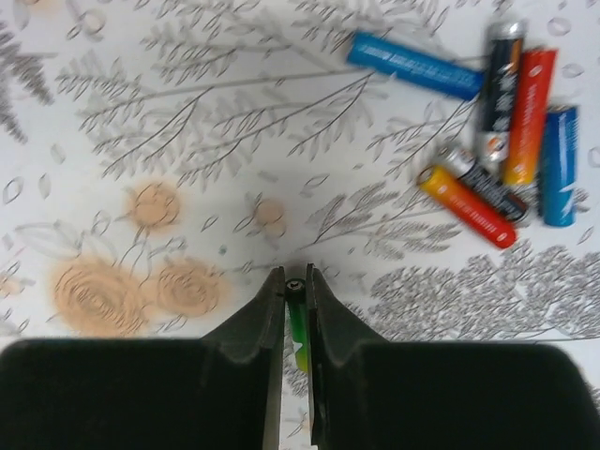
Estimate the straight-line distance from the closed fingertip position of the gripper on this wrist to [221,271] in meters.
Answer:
0.03

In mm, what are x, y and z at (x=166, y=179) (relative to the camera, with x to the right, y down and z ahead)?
(-51, -19, 139)

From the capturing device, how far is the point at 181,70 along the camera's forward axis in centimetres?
12.3

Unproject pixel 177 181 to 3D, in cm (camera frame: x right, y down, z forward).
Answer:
(-4.6, -1.8, 13.9)

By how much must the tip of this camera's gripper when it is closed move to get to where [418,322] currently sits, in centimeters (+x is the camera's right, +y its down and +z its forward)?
(5.4, 2.3, 1.5)

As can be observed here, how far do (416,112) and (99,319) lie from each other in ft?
0.53

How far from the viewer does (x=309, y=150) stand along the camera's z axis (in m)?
0.13

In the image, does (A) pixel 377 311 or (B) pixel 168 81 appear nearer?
(B) pixel 168 81

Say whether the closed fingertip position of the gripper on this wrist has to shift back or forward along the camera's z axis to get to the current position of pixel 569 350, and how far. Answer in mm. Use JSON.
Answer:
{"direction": "forward", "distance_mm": 20}

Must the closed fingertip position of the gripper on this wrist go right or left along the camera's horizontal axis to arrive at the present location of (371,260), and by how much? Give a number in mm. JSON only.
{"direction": "right", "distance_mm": 31}

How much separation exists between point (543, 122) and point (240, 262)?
0.394 feet

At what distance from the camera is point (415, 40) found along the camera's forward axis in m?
0.12

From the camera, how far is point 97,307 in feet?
0.54

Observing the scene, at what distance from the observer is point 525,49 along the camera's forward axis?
11.8 cm

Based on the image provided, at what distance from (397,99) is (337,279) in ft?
0.24

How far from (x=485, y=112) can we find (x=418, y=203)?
38 mm

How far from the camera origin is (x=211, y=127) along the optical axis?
13.1 centimetres

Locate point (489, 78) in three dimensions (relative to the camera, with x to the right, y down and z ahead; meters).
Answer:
(0.060, -0.048, 0.116)

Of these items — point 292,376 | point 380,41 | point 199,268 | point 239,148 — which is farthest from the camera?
point 292,376

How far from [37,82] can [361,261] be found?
0.14m

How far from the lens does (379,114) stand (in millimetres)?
128

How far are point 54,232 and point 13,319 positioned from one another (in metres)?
0.06

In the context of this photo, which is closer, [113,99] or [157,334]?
[113,99]

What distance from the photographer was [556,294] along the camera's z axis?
15.7 cm

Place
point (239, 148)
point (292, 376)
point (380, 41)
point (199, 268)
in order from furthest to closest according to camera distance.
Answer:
point (292, 376)
point (199, 268)
point (239, 148)
point (380, 41)

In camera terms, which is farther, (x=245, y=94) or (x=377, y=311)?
(x=377, y=311)

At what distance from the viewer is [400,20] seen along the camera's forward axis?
11.6 cm
